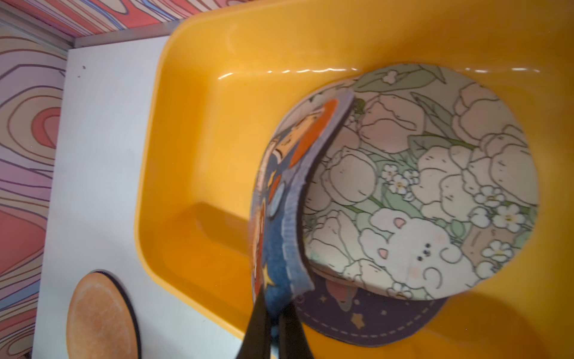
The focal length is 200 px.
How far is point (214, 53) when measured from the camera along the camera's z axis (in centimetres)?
22.9

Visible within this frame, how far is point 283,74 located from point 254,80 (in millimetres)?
39

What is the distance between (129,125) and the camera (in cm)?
35.2

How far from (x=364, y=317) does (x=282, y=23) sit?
9.78 inches

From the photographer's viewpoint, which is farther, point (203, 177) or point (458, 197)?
point (203, 177)

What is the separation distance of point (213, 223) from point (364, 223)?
181mm

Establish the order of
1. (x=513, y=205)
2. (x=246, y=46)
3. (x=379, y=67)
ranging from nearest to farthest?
1. (x=513, y=205)
2. (x=379, y=67)
3. (x=246, y=46)

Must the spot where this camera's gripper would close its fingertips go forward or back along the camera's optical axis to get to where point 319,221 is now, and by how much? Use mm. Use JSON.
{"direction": "forward", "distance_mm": 90}

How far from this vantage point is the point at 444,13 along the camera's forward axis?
0.135 metres

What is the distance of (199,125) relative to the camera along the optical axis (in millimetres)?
264

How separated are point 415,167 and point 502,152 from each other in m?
0.056

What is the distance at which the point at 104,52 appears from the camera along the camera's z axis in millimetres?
396

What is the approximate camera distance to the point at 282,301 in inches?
2.79

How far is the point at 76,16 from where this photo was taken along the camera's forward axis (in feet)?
1.250

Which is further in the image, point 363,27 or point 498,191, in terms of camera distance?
point 363,27

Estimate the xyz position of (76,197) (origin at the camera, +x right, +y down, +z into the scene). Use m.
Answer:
(-0.417, 0.035, 0.412)

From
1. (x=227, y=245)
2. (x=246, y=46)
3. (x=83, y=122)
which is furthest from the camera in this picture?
(x=83, y=122)

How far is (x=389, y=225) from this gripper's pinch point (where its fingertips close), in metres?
0.112

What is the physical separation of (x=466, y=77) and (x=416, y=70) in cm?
3.5

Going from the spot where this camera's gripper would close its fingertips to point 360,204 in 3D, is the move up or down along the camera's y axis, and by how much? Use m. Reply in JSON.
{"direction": "up", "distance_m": 0.031}

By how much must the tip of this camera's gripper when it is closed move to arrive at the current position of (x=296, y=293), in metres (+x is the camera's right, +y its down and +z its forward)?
(0.005, -0.014, -0.026)

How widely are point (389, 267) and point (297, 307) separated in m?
0.084

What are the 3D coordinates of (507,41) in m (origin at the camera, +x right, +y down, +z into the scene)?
(0.159, -0.090, 0.140)

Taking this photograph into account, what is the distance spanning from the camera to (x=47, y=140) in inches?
18.79

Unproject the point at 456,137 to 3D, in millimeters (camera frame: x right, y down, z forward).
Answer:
(133, -29, 152)

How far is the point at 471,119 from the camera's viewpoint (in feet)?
0.494

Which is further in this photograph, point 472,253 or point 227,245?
point 227,245
